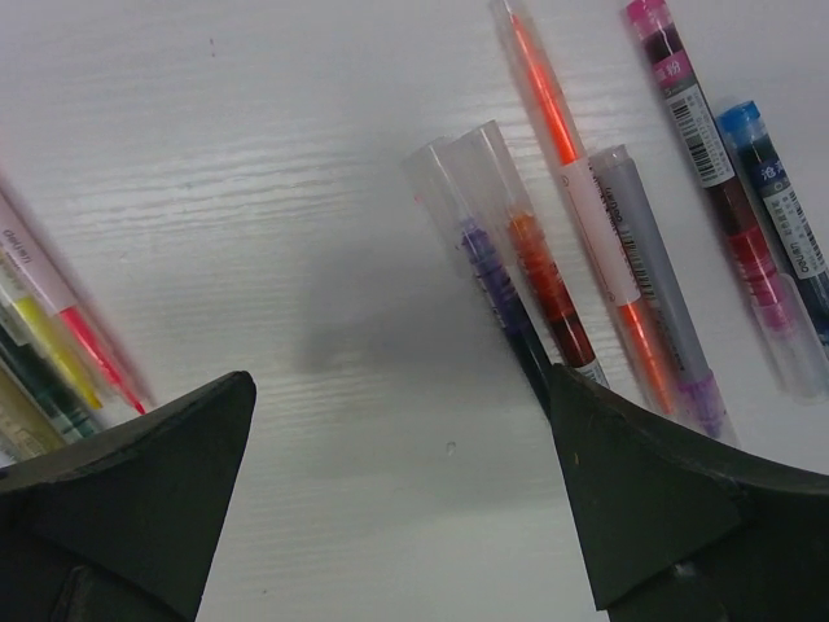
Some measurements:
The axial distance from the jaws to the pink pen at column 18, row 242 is 4.2 cm.
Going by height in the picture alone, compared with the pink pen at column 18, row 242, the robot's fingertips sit lower.
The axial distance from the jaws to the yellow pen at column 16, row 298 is 3.2 cm.
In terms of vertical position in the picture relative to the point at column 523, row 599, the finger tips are further up.
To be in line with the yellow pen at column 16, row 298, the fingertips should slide 12.8 cm to the left.
